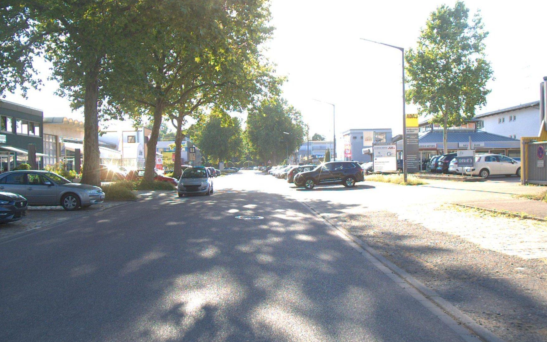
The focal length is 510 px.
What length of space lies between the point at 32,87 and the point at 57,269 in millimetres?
19489

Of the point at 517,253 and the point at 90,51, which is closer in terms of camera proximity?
the point at 517,253

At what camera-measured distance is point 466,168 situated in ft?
111

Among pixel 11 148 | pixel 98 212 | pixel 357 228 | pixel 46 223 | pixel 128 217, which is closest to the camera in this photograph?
pixel 357 228

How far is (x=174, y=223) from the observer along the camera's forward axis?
13.7 meters

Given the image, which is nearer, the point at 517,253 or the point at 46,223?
the point at 517,253

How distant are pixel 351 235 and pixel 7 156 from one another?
3741 centimetres

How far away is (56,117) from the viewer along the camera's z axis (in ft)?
158

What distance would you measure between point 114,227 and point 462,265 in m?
9.16

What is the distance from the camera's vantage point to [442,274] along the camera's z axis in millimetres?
7329

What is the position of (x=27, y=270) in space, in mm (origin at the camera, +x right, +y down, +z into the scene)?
(-3948, 1525, 8086)

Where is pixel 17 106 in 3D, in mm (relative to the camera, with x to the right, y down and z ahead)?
(-21454, -5179, 42143)

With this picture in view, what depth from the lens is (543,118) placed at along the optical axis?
83.6 ft

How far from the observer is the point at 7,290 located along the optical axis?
675 cm

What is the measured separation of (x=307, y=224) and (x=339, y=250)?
3.96 m

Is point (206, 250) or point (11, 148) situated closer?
point (206, 250)

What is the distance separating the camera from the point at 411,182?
3097cm

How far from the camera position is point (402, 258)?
28.2ft

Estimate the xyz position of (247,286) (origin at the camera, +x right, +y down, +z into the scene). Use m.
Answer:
(-0.35, 1.46, 6.70)

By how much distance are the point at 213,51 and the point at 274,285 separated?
1253cm

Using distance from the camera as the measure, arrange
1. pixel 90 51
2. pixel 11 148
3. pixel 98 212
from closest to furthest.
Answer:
pixel 98 212 < pixel 90 51 < pixel 11 148

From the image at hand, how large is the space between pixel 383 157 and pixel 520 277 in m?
51.2

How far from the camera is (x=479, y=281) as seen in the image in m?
6.75
